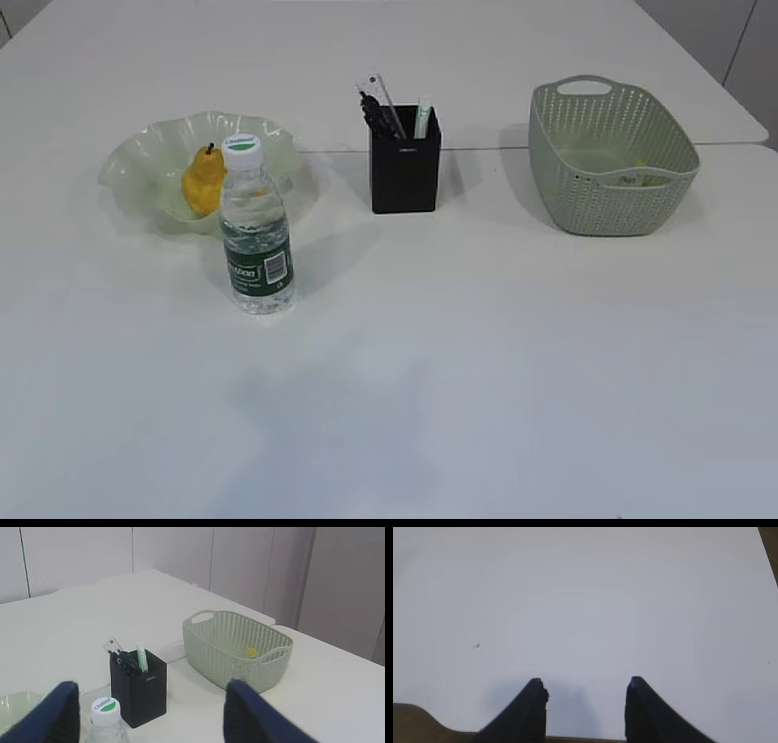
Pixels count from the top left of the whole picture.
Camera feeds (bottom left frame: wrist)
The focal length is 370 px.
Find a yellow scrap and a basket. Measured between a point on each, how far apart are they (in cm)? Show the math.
Yellow scrap: at (250, 652), depth ≈ 80.6 cm
Basket: at (234, 647), depth ≈ 85.6 cm
Difference across the image ≈ 2.2 cm
Depth difference = 85.6 − 80.6 = 5.0 cm
Straight-line distance = √(difference across the image² + depth difference²) = √(2.2² + 5.0²) = 5.5 cm
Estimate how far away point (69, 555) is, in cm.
124.7
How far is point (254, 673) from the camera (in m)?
0.675
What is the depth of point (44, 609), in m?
1.102
